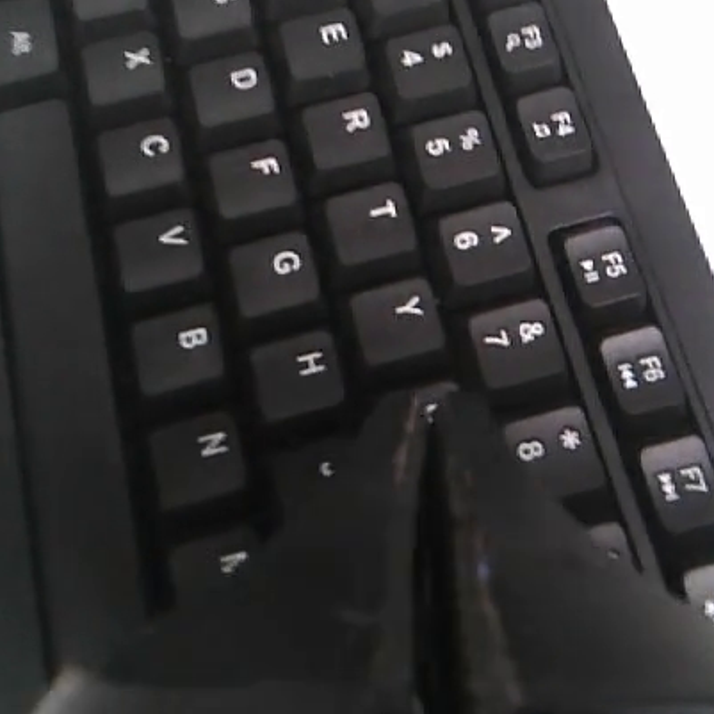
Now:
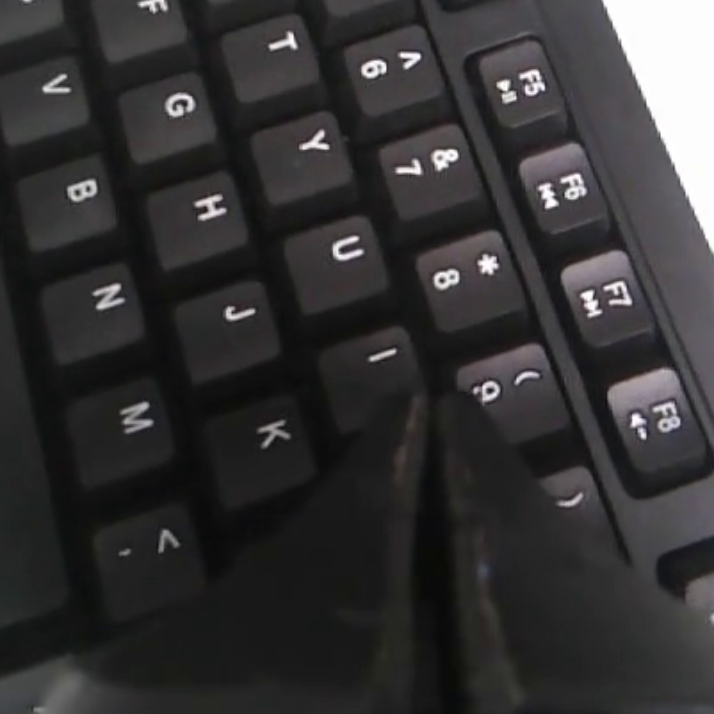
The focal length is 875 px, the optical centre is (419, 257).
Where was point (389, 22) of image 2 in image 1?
[481, 196]
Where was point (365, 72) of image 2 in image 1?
[458, 243]
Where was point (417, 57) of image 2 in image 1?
[507, 233]
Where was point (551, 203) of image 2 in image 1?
[628, 382]
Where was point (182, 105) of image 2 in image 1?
[287, 263]
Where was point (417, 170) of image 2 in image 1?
[504, 341]
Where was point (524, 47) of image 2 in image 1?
[607, 230]
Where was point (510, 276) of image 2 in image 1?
[588, 451]
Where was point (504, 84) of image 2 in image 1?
[588, 264]
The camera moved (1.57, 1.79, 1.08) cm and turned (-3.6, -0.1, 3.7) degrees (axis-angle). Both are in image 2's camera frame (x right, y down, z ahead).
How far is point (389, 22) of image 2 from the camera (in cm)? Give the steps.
In image 1: (481, 196)
Lens distortion: small
With the camera's turn undone = (481, 196) rotated by (3.6, 0.1, -3.7) degrees = (477, 137)
Parallax in y = 137 - 22 = 115 px
Pixels from centre = 137 - 257 = -120 px
Depth = (focal length × move down - pixels from centre × move ahead) / parallax = (875 × 1.79 - (-120) × 1.08) / 115 = (1566.25 - (-129.6)) / 115 = 1695.85 / 115 = 14.7 cm
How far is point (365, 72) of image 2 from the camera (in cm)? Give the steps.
In image 1: (458, 243)
Lens distortion: small
With the camera's turn undone = (458, 243) rotated by (3.6, 0.1, -3.7) degrees = (457, 185)
Parallax in y = 185 - 72 = 113 px
Pixels from centre = 185 - 257 = -72 px
Depth = (focal length × move down - pixels from centre × move ahead) / parallax = (875 × 1.79 - (-72) × 1.08) / 113 = (1566.25 - (-77.76)) / 113 = 1644.01 / 113 = 14.5 cm
